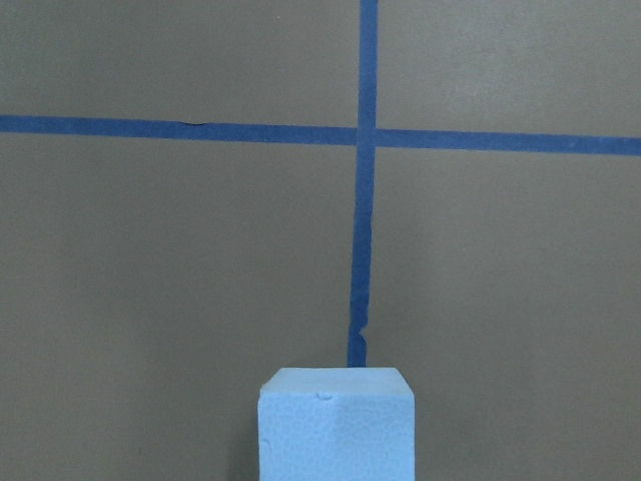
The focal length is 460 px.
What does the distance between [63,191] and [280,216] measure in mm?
120

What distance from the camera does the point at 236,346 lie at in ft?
0.783

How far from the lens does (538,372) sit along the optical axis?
0.758 ft

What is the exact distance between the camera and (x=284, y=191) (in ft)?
0.809

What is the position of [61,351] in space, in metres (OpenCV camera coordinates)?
(-0.136, 0.059, 0.242)

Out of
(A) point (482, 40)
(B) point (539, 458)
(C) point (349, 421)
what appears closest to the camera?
(C) point (349, 421)

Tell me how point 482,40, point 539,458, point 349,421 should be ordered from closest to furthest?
point 349,421, point 539,458, point 482,40

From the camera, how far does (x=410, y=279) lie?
23.9cm

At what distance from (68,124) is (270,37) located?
0.401 ft

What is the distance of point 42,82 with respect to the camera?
0.259 meters

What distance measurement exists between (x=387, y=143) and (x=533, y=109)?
0.263ft

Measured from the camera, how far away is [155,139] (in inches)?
9.95

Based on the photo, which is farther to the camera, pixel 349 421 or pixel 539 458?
pixel 539 458

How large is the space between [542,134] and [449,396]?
0.475 ft

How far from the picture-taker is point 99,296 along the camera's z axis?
9.63 inches

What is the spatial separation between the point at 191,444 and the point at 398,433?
121 mm

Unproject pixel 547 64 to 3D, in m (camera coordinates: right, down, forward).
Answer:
(0.123, -0.094, 0.249)

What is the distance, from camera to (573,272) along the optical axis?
0.775ft

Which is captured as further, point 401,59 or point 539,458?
point 401,59

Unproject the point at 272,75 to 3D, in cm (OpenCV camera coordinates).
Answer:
(-2.6, -9.0, 25.4)

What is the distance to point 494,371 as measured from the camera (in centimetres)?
23.2

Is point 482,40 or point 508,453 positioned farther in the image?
point 482,40

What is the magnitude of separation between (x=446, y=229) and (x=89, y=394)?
0.204 metres
